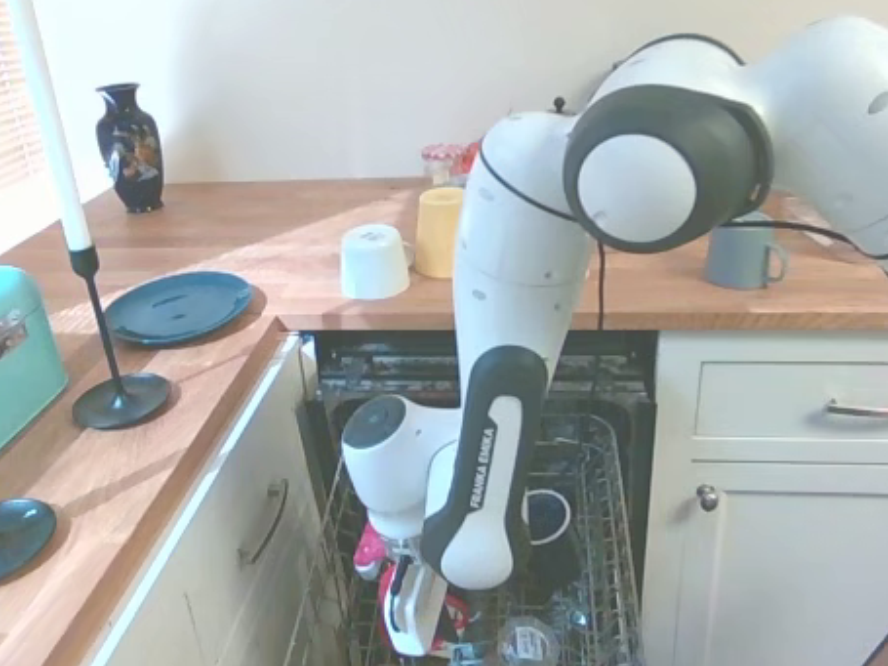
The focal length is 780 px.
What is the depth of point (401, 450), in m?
0.743
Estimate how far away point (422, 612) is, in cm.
81.5
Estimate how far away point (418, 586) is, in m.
0.808
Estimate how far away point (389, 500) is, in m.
0.761
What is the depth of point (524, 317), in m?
0.620
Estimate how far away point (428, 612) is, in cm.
82.9
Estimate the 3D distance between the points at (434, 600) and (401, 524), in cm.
12.4
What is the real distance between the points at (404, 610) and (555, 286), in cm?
38.7
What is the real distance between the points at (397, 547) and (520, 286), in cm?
34.5
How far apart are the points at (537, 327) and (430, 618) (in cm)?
39.8
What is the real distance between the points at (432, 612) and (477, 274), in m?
0.421
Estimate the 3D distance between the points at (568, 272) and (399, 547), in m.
0.363
